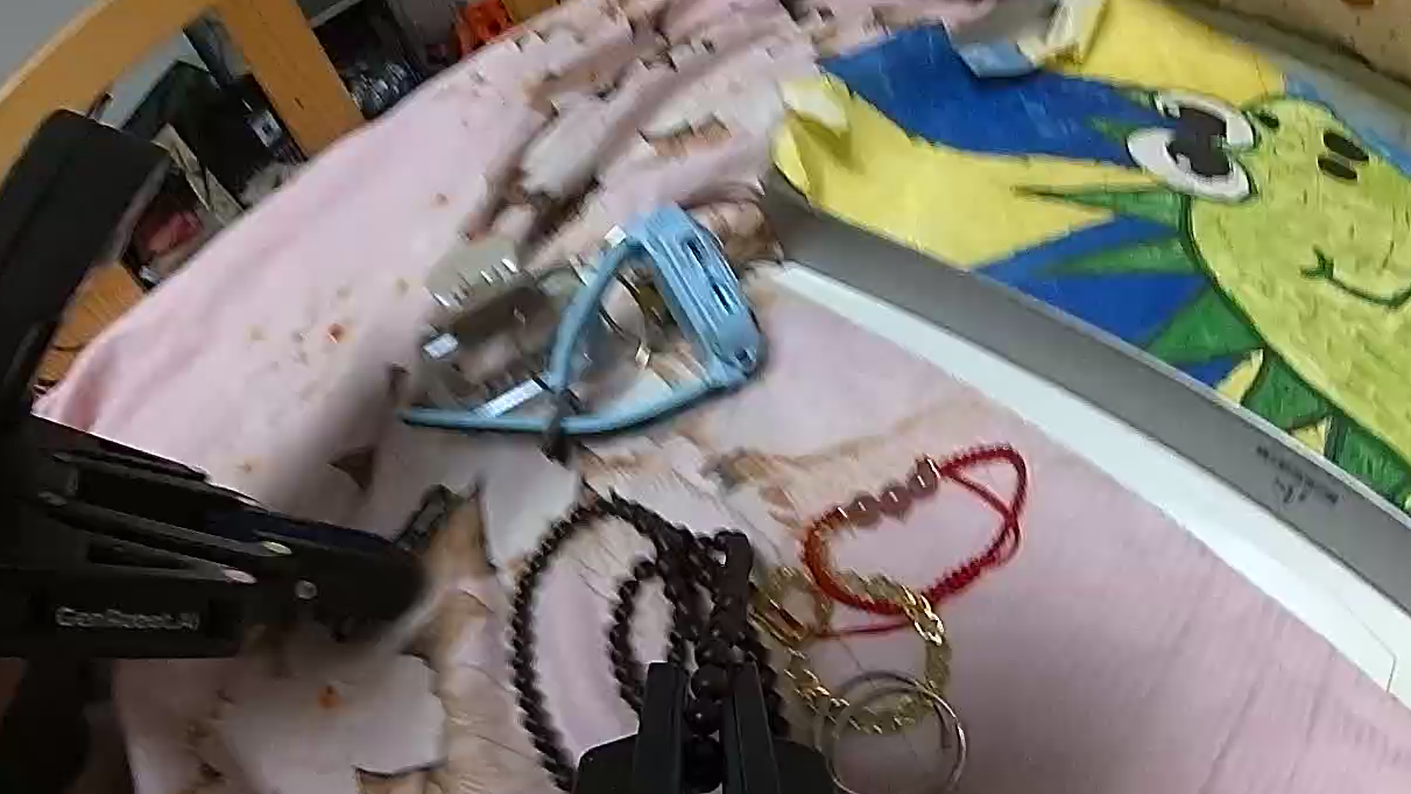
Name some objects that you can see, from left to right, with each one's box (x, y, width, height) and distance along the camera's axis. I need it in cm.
1. gold chain bracelet: [753, 565, 198, 170], 16.2 cm
2. red string bracelet: [802, 444, 227, 193], 17.1 cm

